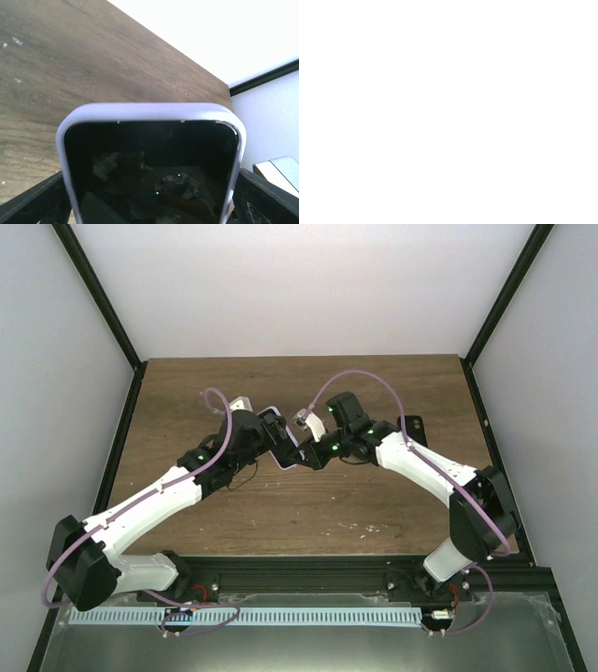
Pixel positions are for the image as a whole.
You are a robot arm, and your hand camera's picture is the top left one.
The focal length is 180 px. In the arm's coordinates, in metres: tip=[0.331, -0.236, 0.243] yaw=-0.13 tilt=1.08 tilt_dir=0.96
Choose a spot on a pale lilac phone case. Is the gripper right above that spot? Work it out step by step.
Pale lilac phone case: pixel (149, 112)
Where the gripper would land: (152, 180)
Offset right in the image ≈ -0.026 m
Offset up in the image ≈ 0.020 m
Image right, in the arm's axes = (cos(yaw), sin(yaw)) = (cos(-0.13), sin(-0.13)) = (0.992, -0.130)
Image up, in the arm's axes = (-sin(yaw), cos(yaw)) = (0.130, 0.992)
Move = offset right · image right + offset up · image up = -0.026 · (0.992, -0.130) + 0.020 · (0.130, 0.992) = (-0.023, 0.023) m
Goal = tip + move = (0.331, -0.236) + (-0.023, 0.023) = (0.308, -0.213) m
Distance to move = √((-0.023)² + 0.023²) = 0.033 m
Lined up (within 0.02 m)? 0.033 ≥ 0.02, so no
